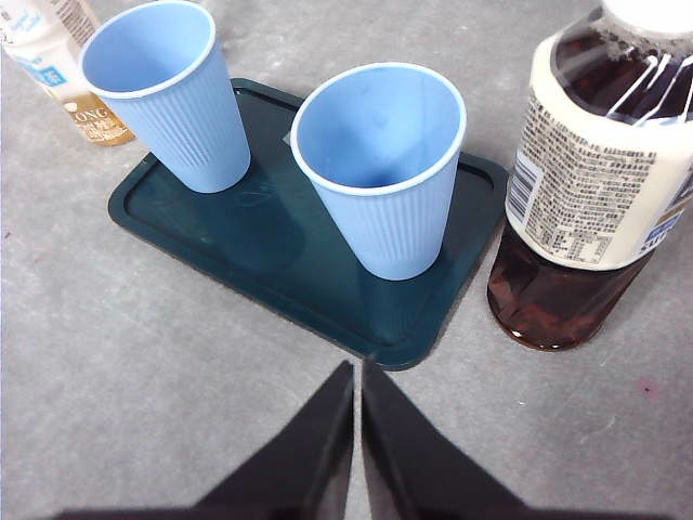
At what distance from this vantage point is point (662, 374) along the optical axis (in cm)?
26.1

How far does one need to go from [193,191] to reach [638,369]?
1.032 ft

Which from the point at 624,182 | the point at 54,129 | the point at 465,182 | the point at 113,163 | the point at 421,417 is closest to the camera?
the point at 421,417

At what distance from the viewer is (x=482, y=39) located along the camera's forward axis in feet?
1.337

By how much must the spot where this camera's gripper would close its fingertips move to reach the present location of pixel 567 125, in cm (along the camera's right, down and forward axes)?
(6.1, -6.9, 2.1)

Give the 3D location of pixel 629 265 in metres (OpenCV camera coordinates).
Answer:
(0.108, 0.003, 0.193)

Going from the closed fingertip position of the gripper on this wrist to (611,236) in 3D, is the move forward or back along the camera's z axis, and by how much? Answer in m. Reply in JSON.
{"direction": "forward", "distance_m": 0.049}

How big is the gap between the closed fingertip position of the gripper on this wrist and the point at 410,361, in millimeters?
162

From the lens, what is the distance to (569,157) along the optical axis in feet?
0.495

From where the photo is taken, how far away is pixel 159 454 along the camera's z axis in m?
0.281

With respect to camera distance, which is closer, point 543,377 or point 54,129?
point 543,377

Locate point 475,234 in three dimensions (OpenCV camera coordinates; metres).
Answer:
(0.077, -0.015, 0.313)

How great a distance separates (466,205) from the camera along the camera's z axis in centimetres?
32.8

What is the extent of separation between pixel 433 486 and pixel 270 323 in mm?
249

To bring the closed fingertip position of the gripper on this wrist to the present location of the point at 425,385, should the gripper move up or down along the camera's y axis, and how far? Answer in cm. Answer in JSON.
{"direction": "down", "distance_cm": 4.2}

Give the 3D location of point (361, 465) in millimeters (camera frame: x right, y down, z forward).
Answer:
(3, 108, 255)

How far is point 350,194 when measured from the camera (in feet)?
0.708

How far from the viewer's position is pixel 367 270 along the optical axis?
1.033ft

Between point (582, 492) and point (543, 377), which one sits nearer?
point (582, 492)

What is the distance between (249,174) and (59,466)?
8.81 inches

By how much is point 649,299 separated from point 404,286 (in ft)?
0.458

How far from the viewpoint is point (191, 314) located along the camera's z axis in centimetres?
32.2

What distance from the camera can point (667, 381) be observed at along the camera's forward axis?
258 mm

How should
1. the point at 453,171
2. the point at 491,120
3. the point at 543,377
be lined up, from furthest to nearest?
1. the point at 491,120
2. the point at 543,377
3. the point at 453,171

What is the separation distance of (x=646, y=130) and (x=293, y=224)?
240mm

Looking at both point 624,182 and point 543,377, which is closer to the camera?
point 624,182

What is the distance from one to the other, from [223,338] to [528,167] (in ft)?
0.711
